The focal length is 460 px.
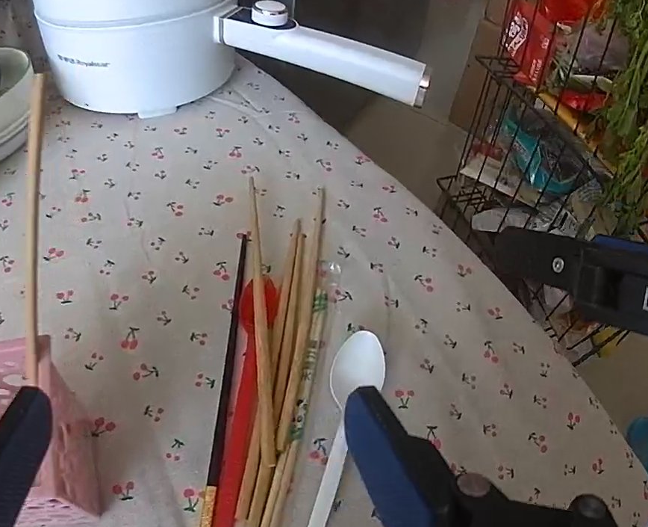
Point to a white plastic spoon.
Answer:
(340, 425)

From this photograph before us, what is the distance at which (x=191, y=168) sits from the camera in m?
0.399

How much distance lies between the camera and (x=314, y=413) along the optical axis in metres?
0.279

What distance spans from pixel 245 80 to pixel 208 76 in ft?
0.246

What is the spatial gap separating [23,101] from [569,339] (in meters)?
0.607

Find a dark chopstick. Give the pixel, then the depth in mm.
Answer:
[225, 393], 272 mm

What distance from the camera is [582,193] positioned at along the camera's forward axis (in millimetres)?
408

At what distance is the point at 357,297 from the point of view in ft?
1.123

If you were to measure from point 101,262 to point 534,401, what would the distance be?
344 mm

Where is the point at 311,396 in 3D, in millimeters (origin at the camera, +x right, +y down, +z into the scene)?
(-6, 84, 286)

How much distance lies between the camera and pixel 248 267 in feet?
1.126

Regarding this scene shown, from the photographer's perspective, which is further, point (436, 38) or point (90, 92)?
point (436, 38)

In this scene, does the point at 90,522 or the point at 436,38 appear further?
the point at 436,38

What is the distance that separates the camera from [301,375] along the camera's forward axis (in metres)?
0.284

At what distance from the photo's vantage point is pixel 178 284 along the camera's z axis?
1.054 ft

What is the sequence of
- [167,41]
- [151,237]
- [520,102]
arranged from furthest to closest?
1. [520,102]
2. [167,41]
3. [151,237]

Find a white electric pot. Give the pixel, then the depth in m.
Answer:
[141,21], 0.343 m

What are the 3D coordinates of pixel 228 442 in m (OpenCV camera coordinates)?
(-0.053, 0.106, 0.254)

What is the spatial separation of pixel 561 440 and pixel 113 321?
0.337 m

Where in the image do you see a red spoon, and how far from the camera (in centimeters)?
(238,439), 25.3 centimeters

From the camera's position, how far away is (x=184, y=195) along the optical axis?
1.238 ft
